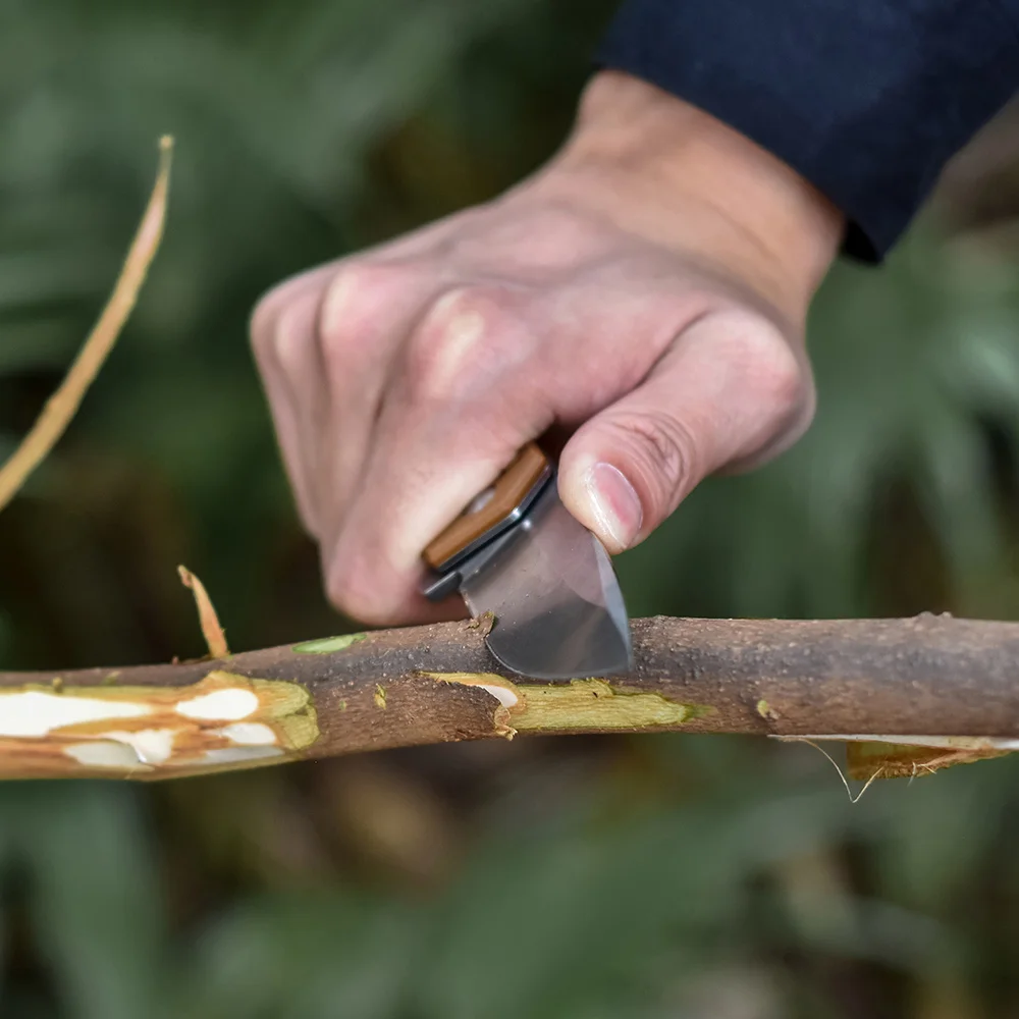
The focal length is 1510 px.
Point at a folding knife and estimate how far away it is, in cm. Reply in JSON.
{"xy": [534, 578], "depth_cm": 33.8}
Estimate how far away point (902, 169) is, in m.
0.390
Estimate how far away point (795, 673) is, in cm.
29.1
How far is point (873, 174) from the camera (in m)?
0.391
